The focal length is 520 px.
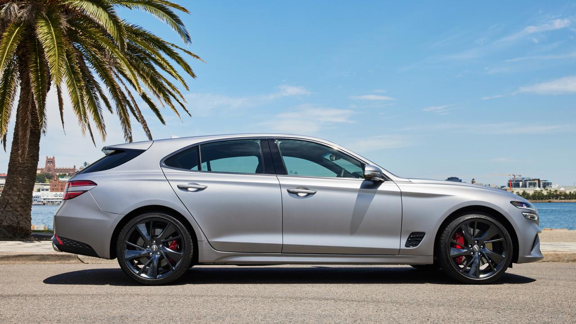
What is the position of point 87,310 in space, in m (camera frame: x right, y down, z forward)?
(-1.63, 1.21, 4.23)

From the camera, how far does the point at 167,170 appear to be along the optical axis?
557cm

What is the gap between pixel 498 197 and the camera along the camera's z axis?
18.5 feet

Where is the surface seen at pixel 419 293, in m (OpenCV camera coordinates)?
(1.26, 1.27, 5.03)

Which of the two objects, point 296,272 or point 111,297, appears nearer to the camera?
point 111,297

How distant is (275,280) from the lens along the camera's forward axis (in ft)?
19.5

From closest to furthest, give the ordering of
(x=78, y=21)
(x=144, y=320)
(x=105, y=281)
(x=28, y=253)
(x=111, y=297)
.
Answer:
1. (x=144, y=320)
2. (x=111, y=297)
3. (x=105, y=281)
4. (x=28, y=253)
5. (x=78, y=21)

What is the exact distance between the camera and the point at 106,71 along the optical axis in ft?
40.8

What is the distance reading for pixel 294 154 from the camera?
573 centimetres

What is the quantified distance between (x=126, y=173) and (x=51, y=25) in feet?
23.1

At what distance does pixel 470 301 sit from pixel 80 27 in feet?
35.6

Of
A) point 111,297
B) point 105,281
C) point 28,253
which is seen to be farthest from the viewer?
point 28,253

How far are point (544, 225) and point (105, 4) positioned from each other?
2043 inches

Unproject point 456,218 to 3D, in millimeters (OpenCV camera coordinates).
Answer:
(1801, 599, 5574)

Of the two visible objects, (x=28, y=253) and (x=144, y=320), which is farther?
(x=28, y=253)

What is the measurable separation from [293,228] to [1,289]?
3.01 metres

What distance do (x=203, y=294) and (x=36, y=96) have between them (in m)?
8.03

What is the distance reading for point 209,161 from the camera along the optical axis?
5.68 meters

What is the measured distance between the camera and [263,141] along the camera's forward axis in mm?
5777

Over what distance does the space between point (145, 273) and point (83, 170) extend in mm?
1355

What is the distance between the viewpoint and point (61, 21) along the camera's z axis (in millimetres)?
11352

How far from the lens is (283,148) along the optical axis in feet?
18.9

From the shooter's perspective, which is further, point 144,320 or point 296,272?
point 296,272
